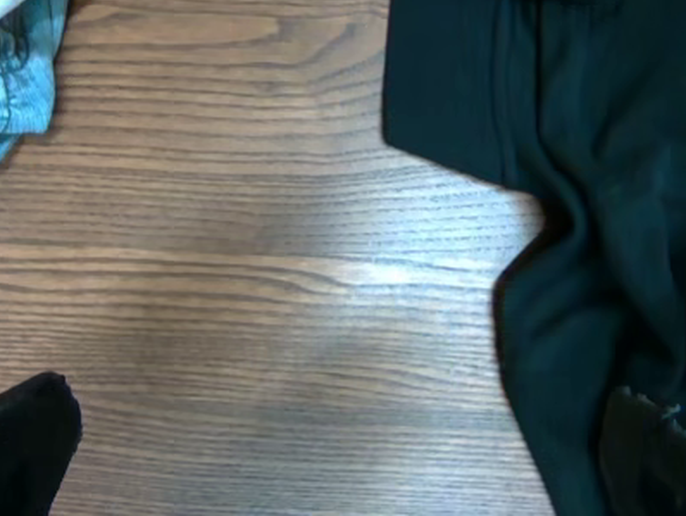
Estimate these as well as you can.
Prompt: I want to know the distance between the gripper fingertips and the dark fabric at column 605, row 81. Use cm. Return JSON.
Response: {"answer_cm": 25.3}

